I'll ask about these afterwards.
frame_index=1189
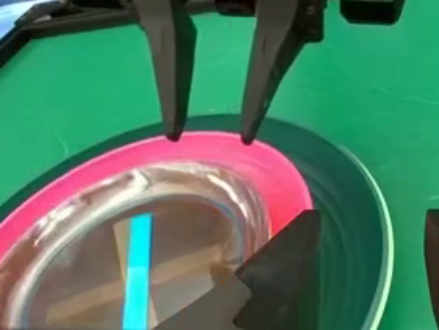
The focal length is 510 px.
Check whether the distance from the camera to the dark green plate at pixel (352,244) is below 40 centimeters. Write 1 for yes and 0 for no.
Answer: 1
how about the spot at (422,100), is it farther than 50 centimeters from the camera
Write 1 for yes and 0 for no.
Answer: 0
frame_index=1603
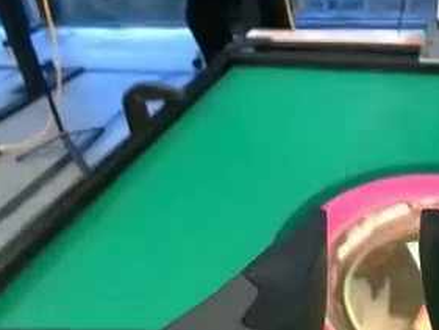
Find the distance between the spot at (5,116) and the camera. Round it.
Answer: 294 centimeters
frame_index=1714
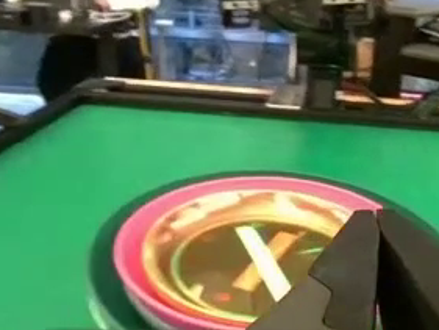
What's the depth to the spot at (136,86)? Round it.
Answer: 86 centimeters
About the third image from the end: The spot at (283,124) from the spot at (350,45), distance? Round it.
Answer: 18 centimeters
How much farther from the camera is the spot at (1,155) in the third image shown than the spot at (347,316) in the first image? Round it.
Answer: 39 centimeters
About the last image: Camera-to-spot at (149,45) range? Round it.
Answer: 260 centimeters
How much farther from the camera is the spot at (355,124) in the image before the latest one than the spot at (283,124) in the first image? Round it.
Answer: 21 centimeters
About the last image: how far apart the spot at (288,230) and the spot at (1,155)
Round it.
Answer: 38 centimeters
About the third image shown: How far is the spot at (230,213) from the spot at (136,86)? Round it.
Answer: 51 centimeters
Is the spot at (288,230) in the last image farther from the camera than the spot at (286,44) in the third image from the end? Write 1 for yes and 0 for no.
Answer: 1
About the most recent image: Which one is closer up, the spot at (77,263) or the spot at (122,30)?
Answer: the spot at (77,263)
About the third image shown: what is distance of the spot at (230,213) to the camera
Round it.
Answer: 39 centimeters
